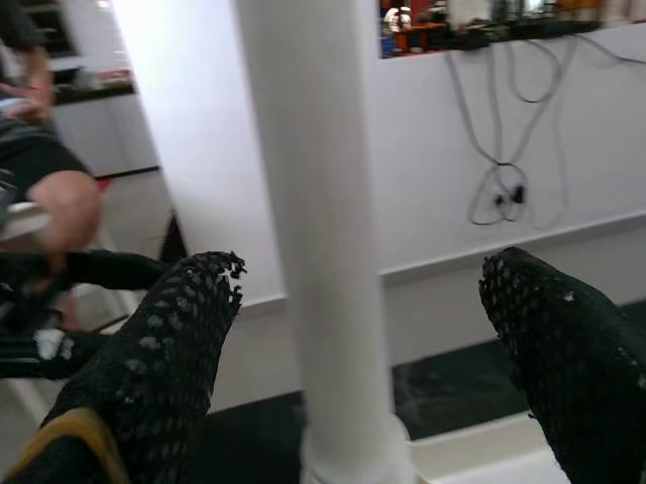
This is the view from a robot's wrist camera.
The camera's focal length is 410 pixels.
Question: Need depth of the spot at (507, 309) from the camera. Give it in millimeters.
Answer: 85

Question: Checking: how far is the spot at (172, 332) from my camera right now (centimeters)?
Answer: 7

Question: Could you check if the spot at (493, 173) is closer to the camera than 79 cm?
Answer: No.

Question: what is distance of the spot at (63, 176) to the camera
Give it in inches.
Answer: 43

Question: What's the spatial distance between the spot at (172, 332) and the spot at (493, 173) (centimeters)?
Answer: 157

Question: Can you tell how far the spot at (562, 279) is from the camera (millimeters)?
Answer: 77

